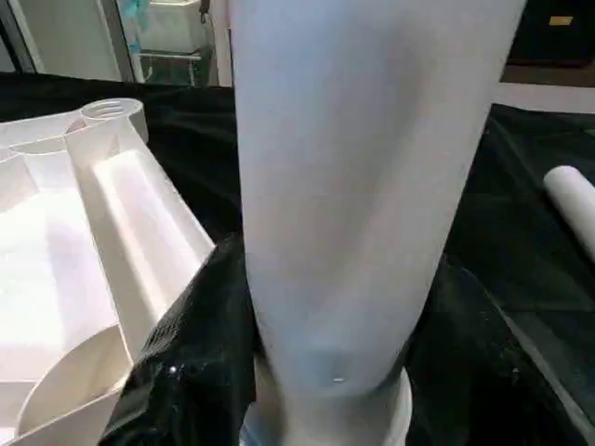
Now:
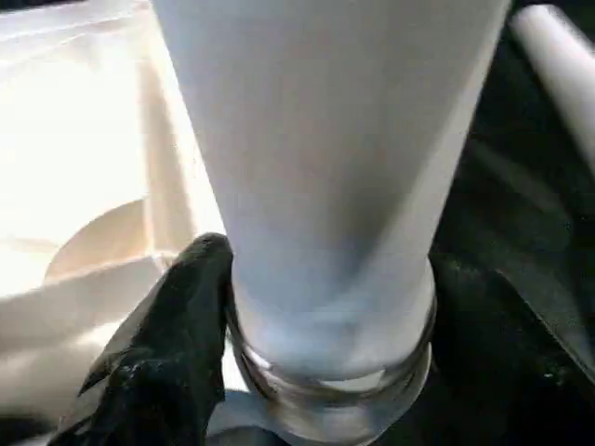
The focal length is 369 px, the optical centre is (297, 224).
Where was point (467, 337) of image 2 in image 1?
on the gripper
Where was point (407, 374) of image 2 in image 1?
on the gripper
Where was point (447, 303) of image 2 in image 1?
on the gripper
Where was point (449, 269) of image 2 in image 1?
on the gripper
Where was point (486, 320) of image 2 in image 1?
on the gripper
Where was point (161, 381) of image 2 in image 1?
on the gripper
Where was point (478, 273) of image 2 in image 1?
on the gripper
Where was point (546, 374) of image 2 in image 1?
on the gripper
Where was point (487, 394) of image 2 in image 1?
on the gripper
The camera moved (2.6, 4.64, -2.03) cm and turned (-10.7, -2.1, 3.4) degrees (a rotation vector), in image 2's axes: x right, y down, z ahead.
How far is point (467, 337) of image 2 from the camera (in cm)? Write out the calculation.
Same point in image 1: it moves with the camera, so can't triangulate
Estimated depth ≈ 7.6 cm
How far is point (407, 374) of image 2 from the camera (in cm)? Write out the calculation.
Same point in image 1: it moves with the camera, so can't triangulate
Estimated depth ≈ 8.6 cm
